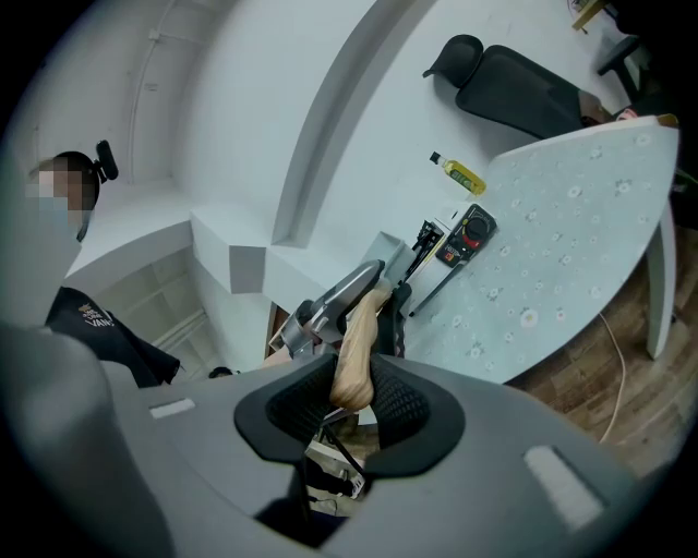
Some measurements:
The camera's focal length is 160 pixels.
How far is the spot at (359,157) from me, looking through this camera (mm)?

Approximately 653 mm.

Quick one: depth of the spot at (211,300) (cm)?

Approximately 178.9 cm.

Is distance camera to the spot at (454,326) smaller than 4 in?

No.

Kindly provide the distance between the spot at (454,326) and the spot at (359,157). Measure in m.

Approximately 0.757 m.

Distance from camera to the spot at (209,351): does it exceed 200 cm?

Yes.

